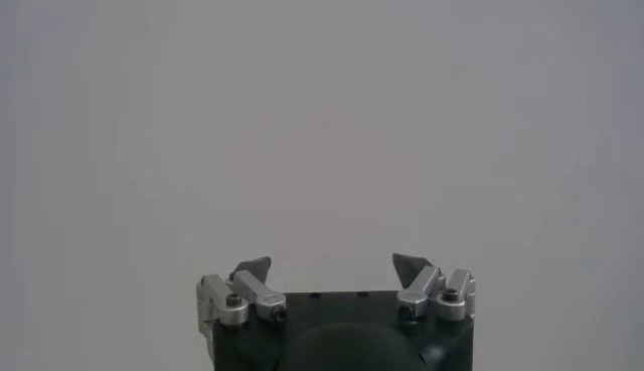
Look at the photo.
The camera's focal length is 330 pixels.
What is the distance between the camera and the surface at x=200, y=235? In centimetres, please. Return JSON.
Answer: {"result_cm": 39.7}
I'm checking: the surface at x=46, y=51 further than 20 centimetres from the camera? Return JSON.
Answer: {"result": true}
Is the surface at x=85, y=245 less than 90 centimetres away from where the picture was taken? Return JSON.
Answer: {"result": true}
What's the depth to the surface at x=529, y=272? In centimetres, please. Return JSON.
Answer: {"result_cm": 41.8}
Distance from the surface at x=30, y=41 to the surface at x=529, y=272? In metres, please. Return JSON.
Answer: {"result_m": 0.690}
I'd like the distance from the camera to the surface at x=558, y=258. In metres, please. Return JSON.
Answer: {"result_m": 0.422}
